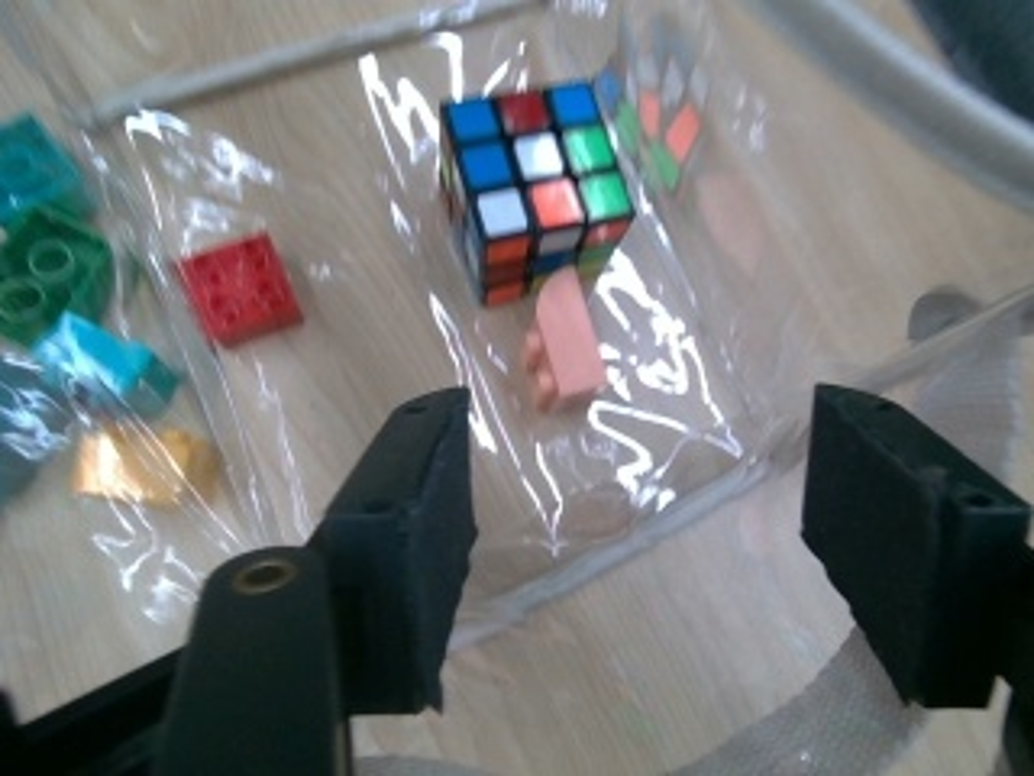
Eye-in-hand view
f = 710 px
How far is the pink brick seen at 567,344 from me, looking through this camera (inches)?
10.1 inches
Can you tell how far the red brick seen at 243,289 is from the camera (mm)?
249 millimeters
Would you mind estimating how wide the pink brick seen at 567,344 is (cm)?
2.6 centimeters
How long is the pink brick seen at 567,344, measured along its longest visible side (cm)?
4.5 centimeters
